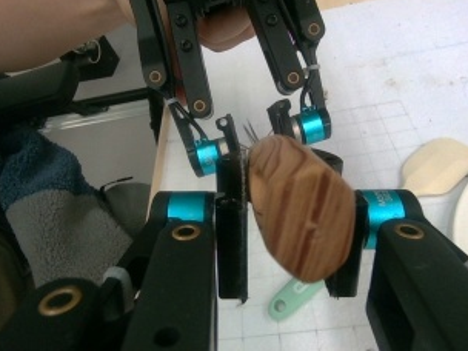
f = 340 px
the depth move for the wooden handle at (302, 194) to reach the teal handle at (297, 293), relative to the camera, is farther
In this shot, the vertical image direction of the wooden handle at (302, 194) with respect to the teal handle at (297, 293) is up.
